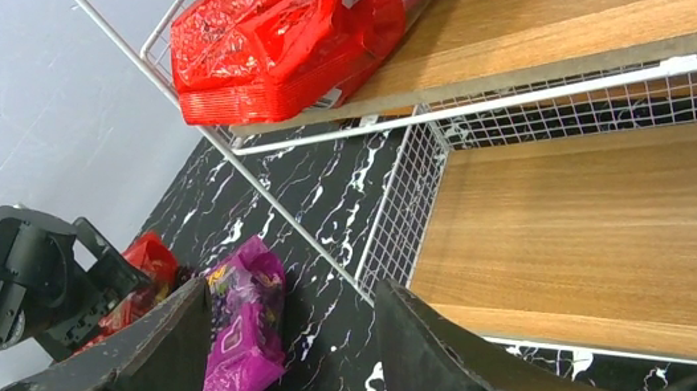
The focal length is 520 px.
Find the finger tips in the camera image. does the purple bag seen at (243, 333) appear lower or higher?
Lower
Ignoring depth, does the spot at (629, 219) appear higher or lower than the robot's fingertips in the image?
Higher
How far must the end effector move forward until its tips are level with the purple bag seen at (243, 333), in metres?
About 0.147 metres
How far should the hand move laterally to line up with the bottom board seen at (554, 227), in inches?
Right 8.3 inches
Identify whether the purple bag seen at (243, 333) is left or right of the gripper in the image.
Left
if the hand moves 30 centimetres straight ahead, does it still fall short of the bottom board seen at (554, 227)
No
